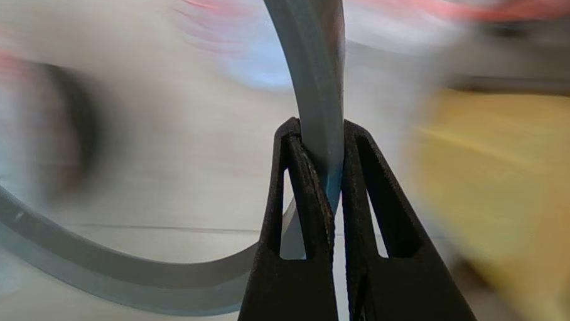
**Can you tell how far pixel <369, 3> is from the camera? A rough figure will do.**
Roughly 29 centimeters

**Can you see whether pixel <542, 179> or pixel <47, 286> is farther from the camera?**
Pixel <47, 286>

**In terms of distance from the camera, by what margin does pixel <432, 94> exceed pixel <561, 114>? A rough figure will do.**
Roughly 25 centimeters

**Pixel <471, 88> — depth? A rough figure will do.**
Roughly 53 centimeters

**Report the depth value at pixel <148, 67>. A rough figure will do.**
Roughly 56 centimeters

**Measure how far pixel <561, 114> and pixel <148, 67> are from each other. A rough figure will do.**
Roughly 49 centimeters

